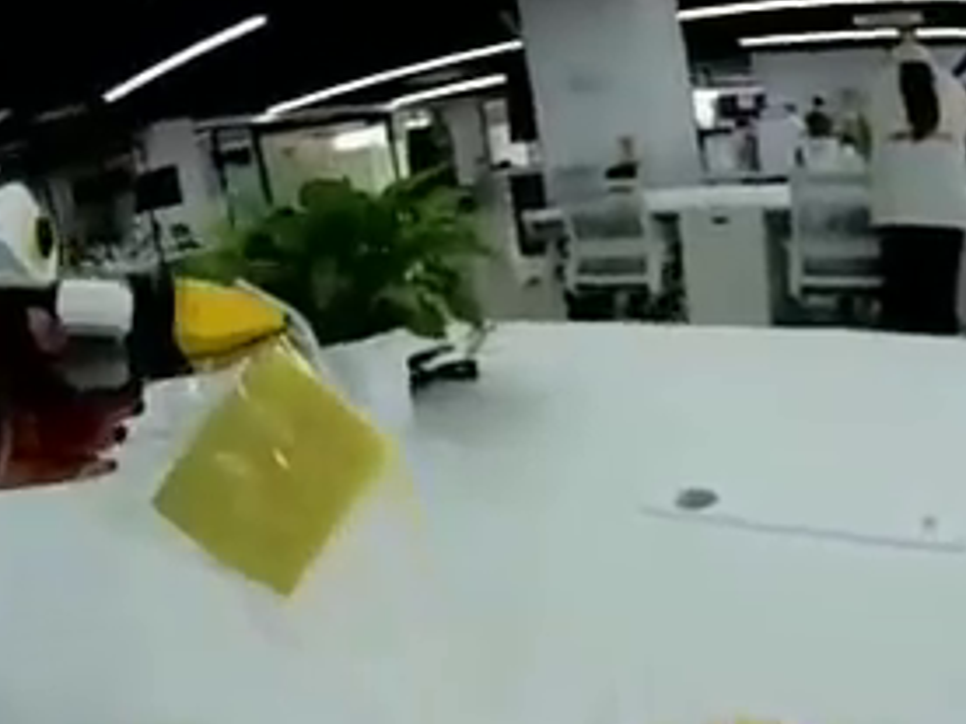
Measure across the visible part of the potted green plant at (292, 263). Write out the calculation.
Real size ≈ 38.1 cm
Endpoints: (187, 270), (487, 252)
Size in the image = sqrt((487 - 187)^2 + (270 - 252)^2) = 301 px
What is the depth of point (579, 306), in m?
3.68
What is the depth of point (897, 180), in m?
2.27
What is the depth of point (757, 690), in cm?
40.1
